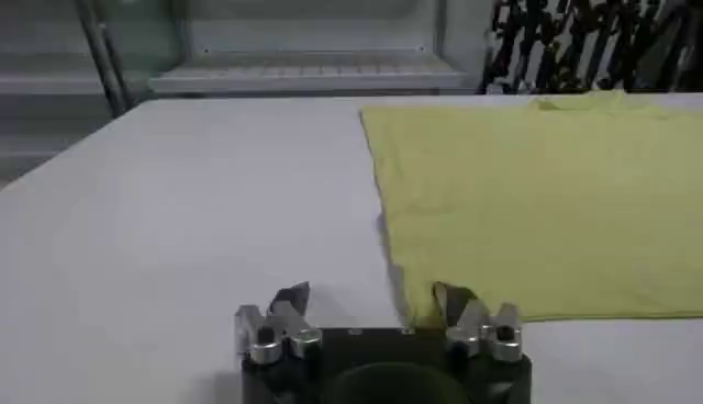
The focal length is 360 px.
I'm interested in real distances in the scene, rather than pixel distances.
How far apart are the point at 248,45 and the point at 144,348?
4.291ft

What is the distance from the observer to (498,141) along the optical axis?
17.92 inches

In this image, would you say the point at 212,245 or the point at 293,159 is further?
the point at 293,159

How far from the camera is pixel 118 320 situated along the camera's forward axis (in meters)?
0.215

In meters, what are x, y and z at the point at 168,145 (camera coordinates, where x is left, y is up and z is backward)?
(0.229, 0.076, -0.449)

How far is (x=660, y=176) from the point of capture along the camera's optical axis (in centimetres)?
37.0

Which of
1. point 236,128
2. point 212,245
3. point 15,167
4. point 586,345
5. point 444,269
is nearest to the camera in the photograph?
point 586,345

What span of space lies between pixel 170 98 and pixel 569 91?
128.7cm

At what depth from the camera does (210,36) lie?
127.8cm

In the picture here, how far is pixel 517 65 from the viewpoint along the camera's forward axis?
1143mm

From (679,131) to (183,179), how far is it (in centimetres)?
62.7

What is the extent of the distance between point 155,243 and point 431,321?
8.41 inches

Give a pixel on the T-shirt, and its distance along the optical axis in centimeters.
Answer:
(538, 202), 32.7 centimeters

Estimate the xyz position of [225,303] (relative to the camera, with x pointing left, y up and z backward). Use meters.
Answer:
(0.080, -0.061, -0.227)

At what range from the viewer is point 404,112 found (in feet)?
1.786

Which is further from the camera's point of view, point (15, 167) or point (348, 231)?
point (15, 167)

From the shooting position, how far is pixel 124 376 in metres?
0.184

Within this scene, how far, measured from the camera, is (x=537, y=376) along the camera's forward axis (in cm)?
18.2
